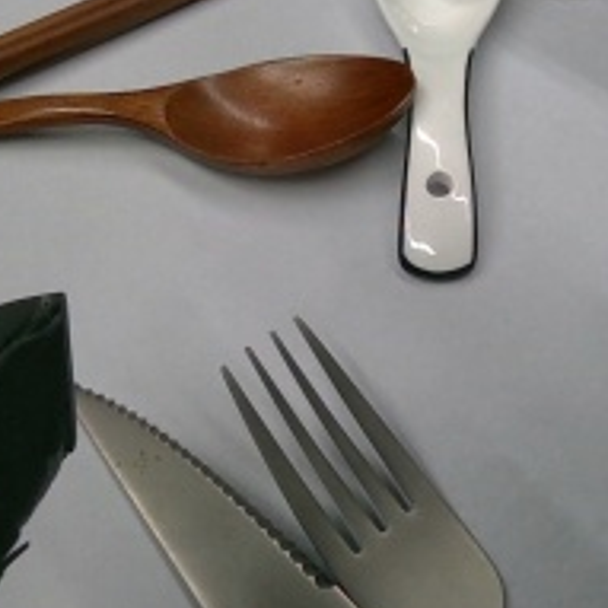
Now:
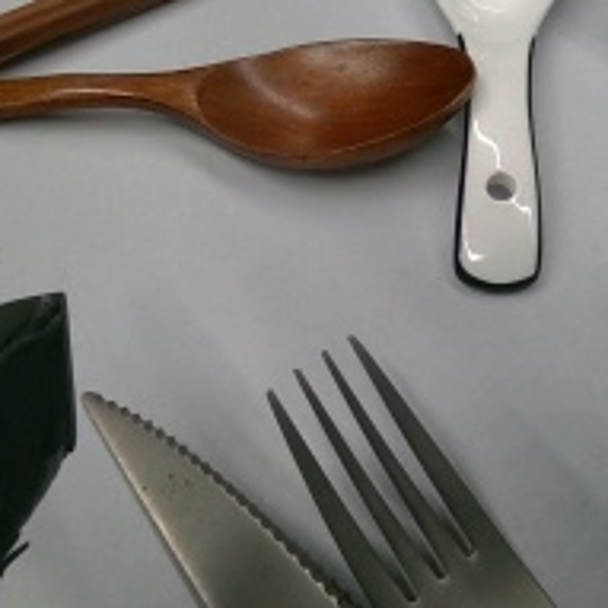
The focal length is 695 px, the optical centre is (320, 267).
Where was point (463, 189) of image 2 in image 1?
[405, 188]
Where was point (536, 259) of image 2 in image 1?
[473, 248]
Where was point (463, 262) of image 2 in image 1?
[406, 254]
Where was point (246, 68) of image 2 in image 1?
[209, 85]
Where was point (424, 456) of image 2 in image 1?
[370, 426]
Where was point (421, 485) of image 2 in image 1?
[364, 449]
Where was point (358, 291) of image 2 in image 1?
[312, 283]
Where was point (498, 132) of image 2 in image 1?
[438, 134]
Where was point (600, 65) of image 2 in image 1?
[535, 73]
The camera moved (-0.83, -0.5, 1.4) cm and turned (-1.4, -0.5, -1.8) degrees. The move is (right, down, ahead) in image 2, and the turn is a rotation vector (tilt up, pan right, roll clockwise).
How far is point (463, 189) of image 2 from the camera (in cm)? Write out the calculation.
Match in image 1: (405, 188)
Lens distortion: small
With the camera's turn undone = (405, 188) rotated by (1.4, 0.5, 1.8) degrees = (414, 173)
Disparity in x = 414 - 463 = -49 px
Pixels from centre = 414 - 320 = 94 px
Depth = (focal length · move right - pixels from centre · move ahead) / disparity = (695 · (-0.83) - 94 · 1.4) / (-49) = (-576.85 - 131.6) / (-49) = -708.45 / (-49) = 14.5 cm
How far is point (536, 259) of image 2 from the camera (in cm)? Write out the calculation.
Match in image 1: (473, 248)
Lens distortion: small
With the camera's turn undone = (473, 248) rotated by (1.4, 0.5, 1.8) degrees = (480, 236)
Disparity in x = 480 - 536 = -56 px
Pixels from centre = 480 - 320 = 160 px
Depth = (focal length · move right - pixels from centre · move ahead) / disparity = (695 · (-0.83) - 160 · 1.4) / (-56) = (-576.85 - 224) / (-56) = -800.85 / (-56) = 14.3 cm
